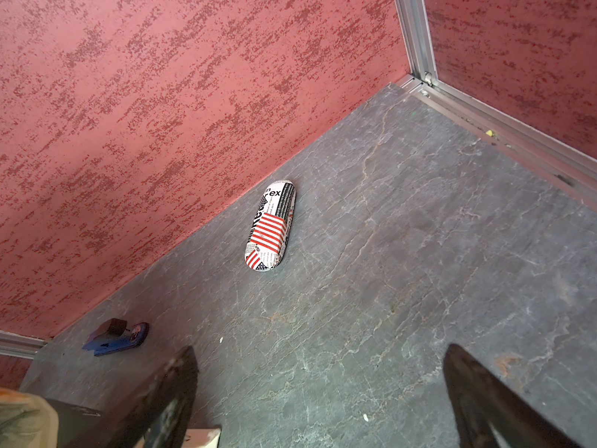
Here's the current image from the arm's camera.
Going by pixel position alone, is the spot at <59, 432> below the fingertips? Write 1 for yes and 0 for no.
1
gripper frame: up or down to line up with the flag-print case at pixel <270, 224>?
down
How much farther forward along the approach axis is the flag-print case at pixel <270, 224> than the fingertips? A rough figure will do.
0.29 meters
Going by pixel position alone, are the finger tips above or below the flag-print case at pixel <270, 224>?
below
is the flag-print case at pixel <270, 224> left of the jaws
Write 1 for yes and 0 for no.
1
